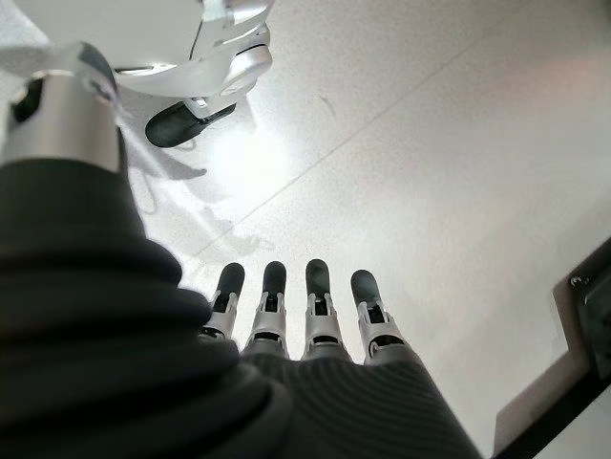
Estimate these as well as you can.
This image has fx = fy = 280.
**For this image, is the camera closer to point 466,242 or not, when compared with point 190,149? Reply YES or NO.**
NO

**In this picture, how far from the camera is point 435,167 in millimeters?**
645

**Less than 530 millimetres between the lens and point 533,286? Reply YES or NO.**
NO

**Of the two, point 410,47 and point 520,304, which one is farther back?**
point 520,304

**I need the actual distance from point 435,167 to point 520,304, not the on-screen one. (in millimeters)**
467

